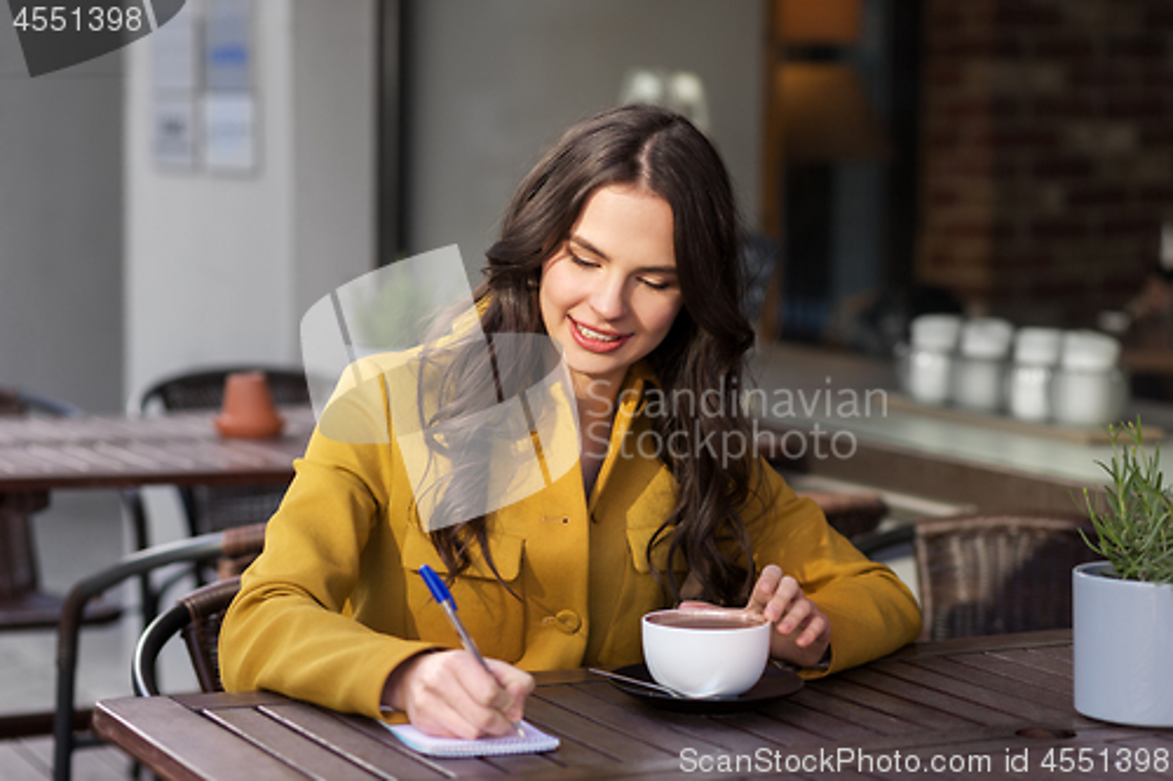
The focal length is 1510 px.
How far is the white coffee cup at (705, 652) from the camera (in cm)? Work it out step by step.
Opposite edges: (642, 652), (769, 652)
True span ~ 10.6 cm
Apparent span = 769 - 642 = 127 px
Depth = focal length * true span / apparent span = 1510 * 10.6 / 127 = 126.0 cm
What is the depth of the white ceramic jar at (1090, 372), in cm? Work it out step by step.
Opposite edges: (1090, 330), (1090, 426)
True span ~ 19.3 cm
Apparent span = 426 - 330 = 96 px
Depth = focal length * true span / apparent span = 1510 * 19.3 / 96 = 303.6 cm
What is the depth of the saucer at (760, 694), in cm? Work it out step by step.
Opposite edges: (611, 684), (804, 684)
True span ~ 16.3 cm
Apparent span = 804 - 611 = 193 px
Depth = focal length * true span / apparent span = 1510 * 16.3 / 193 = 127.5 cm
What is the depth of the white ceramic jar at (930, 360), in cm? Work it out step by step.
Opposite edges: (934, 314), (921, 402)
True span ~ 19.5 cm
Apparent span = sqrt((934 - 921)**2 + (402 - 314)**2) = 89 px
Depth = focal length * true span / apparent span = 1510 * 19.5 / 89 = 330.8 cm
